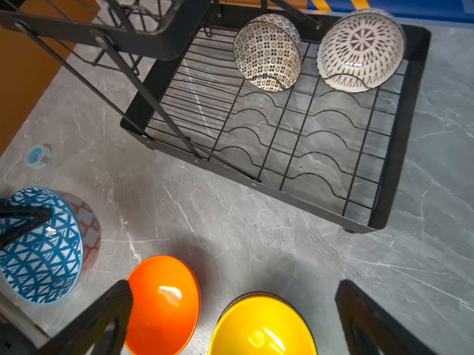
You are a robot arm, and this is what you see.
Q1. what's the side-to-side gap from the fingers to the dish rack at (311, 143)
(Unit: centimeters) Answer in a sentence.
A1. The TCP must translate sideways to align with the dish rack at (311, 143), by 11.8 cm to the right.

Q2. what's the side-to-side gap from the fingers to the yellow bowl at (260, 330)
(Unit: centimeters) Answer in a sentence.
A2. The TCP must translate sideways to align with the yellow bowl at (260, 330), by 2.7 cm to the right.

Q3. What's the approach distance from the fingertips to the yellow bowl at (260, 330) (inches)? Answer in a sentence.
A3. The approach-axis offset between the TCP and the yellow bowl at (260, 330) is 3.1 in.

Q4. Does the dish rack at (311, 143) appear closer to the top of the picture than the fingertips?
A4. Yes.

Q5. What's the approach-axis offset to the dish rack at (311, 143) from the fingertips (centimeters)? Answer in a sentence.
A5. The dish rack at (311, 143) lies ahead of the gripper tips, along the gripper axis, by 25.8 cm.

